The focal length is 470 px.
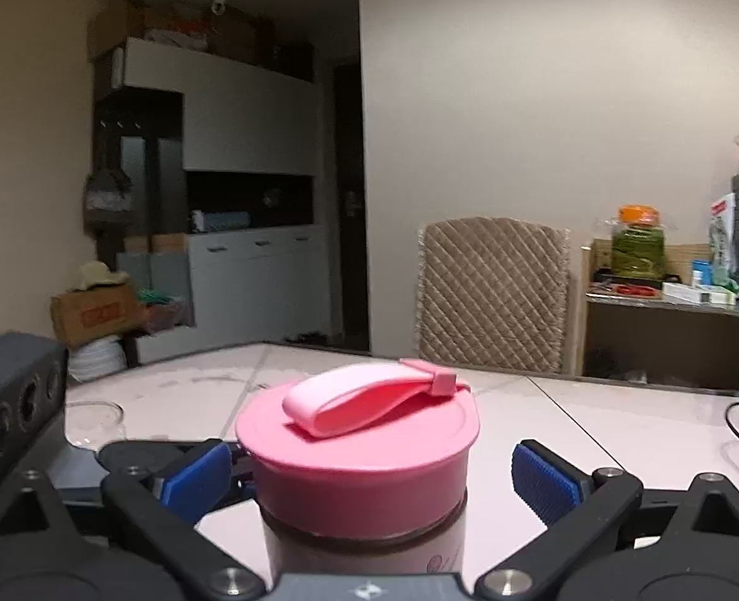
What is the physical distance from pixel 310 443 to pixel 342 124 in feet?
11.205

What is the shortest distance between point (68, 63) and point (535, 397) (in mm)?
2663

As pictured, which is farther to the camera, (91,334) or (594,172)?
(91,334)

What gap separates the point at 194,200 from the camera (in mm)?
2524

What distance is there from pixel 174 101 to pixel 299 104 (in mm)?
1013

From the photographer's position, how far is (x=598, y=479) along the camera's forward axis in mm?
94

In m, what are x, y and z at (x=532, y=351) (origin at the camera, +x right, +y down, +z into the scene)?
(0.434, 0.133, 1.197)

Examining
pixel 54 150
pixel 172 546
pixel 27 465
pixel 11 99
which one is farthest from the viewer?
pixel 54 150

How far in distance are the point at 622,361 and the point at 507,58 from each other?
3.066 ft

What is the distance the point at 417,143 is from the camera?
56.85 inches

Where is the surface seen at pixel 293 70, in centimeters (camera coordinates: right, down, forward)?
(-53.7, -164.9, 304.8)

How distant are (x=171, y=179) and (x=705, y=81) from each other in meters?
2.464

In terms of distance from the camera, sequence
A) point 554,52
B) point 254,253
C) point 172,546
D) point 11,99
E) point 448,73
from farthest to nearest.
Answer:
point 254,253
point 11,99
point 448,73
point 554,52
point 172,546

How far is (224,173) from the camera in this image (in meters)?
2.723

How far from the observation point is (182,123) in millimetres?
2276

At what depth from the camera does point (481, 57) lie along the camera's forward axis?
1283mm

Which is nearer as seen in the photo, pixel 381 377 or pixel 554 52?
pixel 381 377

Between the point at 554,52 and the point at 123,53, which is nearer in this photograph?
the point at 554,52

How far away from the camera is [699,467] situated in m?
0.330

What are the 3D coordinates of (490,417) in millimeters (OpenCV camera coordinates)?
(130, 125, 484)

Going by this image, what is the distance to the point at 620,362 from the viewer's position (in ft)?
3.589

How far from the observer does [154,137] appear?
2.387 m

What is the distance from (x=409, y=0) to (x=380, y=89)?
34.5 cm
